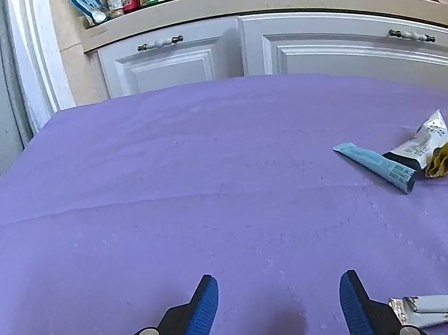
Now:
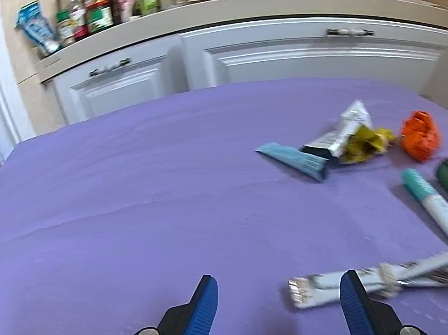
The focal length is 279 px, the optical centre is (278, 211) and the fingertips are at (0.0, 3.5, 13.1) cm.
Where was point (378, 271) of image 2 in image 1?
out of view
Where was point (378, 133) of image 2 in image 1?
out of view
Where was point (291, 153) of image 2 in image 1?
[375, 158]
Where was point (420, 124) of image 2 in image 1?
out of view
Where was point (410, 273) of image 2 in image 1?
out of view
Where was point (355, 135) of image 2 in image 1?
[441, 148]
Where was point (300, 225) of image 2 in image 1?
[390, 240]
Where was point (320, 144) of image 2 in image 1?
[405, 152]
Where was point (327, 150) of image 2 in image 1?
[414, 160]
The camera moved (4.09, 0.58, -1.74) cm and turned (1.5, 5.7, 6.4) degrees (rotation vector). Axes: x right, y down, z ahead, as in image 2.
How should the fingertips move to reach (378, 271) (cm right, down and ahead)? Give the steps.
In image 1: out of view, so can't triangulate
Depth ≈ 14.5 cm
Right of the camera ≈ 5.5 cm
Down from the camera ≈ 3.3 cm
Offset = (right, down, depth) − fingertips = (5.5, 3.3, 14.5) − (0.0, 3.5, 13.1) = (5.5, -0.2, 1.4) cm
Would the fingertips close on that exact spot? no
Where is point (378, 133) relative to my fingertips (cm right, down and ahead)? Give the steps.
In image 1: out of view, so can't triangulate
Depth ≈ 25.9 cm
Right of the camera ≈ 10.0 cm
Down from the camera ≈ -7.8 cm
Offset = (right, down, depth) − fingertips = (10.0, -7.8, 25.9) − (0.0, 3.5, 13.1) = (10.0, -11.3, 12.8) cm
Would the fingertips close on that exact spot? no
